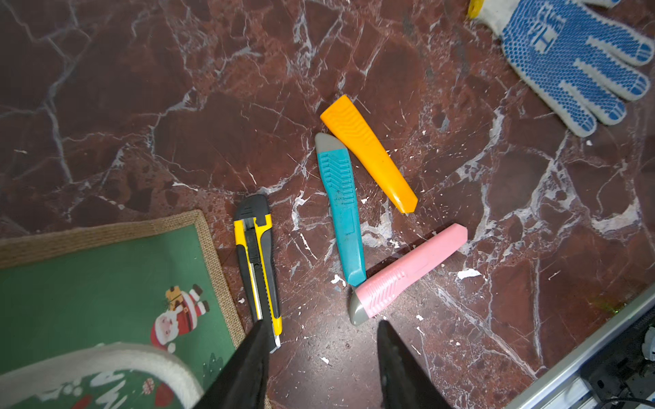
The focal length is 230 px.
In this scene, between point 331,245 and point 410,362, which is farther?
point 331,245

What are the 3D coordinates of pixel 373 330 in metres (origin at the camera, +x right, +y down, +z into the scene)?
(0.054, 0.136, 0.262)

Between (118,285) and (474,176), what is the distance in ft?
1.125

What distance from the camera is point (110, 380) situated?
0.470 ft

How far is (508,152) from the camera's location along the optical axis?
265 millimetres

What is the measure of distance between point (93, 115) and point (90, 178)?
62mm

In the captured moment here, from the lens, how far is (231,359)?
7.2 centimetres

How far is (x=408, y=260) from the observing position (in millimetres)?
250

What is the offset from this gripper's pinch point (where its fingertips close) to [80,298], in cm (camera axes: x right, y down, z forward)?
(-14.7, 0.3, 4.1)

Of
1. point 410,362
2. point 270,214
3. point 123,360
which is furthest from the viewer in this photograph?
point 270,214

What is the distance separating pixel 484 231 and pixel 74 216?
0.452 meters

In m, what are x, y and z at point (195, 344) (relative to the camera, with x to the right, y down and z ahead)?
(-0.123, 0.125, 0.216)

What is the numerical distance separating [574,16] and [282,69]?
0.334 metres

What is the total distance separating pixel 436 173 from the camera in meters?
0.261

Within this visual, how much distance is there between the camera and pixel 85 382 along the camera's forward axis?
13.1 centimetres

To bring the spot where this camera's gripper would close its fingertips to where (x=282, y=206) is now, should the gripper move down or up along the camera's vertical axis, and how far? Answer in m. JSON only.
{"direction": "up", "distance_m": 0.047}

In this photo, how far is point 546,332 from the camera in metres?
0.273

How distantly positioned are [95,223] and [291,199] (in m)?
0.210

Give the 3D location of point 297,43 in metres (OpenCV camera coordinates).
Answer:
(-0.031, -0.162, 0.249)

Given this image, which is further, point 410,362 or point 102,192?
point 102,192

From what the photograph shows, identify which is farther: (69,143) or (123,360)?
(69,143)

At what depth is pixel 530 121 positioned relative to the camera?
0.870 feet

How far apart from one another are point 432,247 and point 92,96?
392 mm

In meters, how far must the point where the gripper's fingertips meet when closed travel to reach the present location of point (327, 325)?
0.182

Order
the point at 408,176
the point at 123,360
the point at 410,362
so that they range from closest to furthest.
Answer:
the point at 410,362 → the point at 123,360 → the point at 408,176

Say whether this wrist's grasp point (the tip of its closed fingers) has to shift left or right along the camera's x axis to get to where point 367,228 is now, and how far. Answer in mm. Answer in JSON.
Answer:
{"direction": "right", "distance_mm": 47}

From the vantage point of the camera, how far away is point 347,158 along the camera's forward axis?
24.2 centimetres
